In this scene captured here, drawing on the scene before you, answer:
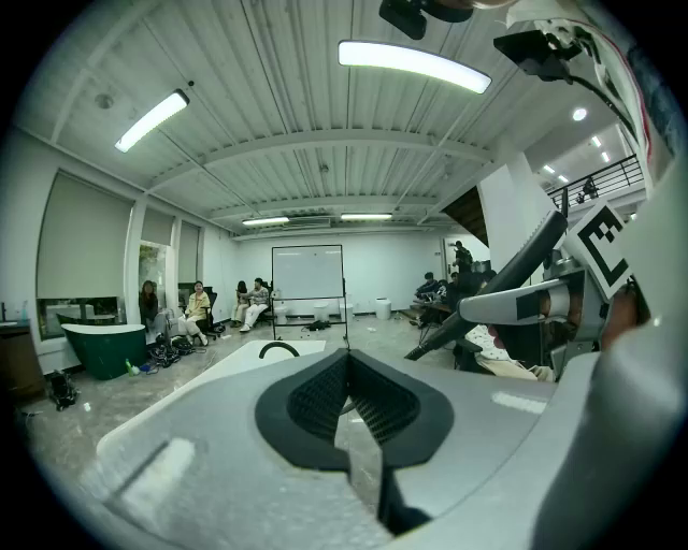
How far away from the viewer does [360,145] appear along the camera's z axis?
5.183 feet

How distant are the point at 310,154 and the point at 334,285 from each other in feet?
6.479

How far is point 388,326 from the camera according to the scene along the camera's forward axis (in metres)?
3.375

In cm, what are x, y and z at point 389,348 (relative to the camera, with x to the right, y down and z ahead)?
(67.1, 117.2, 227.1)

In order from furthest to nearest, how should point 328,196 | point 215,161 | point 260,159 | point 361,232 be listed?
point 361,232 > point 328,196 > point 260,159 > point 215,161

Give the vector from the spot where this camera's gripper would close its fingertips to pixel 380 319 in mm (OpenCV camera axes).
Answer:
(871, 1172, 3850)

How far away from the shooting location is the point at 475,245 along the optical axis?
4437 millimetres

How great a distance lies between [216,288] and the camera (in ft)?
11.696

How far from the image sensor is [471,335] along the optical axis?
0.988 metres

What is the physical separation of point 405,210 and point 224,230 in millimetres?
4999

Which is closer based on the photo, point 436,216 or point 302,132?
point 302,132

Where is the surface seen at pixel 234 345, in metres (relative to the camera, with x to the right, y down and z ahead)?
(-1.949, 1.315, 2.403)

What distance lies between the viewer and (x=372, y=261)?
15.020ft

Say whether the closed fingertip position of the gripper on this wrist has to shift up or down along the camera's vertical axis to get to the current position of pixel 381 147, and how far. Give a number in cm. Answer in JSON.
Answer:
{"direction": "up", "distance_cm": 170.4}

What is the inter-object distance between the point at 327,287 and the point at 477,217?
11.258ft

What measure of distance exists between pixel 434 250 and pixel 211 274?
6.311 m

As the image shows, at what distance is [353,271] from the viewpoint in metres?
4.546

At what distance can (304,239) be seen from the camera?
15.003ft

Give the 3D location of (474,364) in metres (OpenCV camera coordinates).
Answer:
(0.833, 0.604, 0.795)

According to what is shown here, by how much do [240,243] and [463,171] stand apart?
5810 mm

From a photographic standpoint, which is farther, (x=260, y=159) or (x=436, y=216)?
(x=436, y=216)

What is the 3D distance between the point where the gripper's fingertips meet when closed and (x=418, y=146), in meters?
2.274

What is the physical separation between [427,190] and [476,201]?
1012mm

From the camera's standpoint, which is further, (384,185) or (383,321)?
(383,321)

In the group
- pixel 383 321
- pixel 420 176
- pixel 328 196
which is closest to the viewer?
pixel 420 176

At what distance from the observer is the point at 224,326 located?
3.110m

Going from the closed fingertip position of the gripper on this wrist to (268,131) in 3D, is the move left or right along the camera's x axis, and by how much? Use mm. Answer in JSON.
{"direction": "left", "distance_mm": 884}
